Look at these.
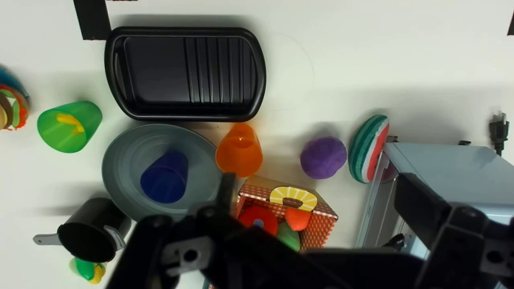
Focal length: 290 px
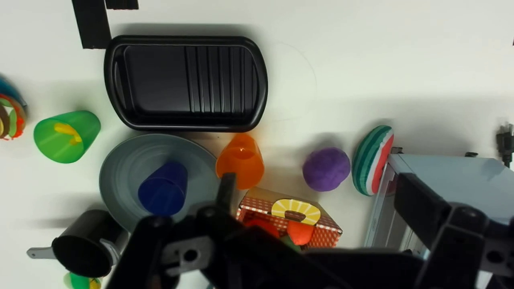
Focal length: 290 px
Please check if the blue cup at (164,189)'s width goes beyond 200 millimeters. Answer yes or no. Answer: No.
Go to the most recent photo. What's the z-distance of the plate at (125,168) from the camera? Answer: Around 557 millimeters.
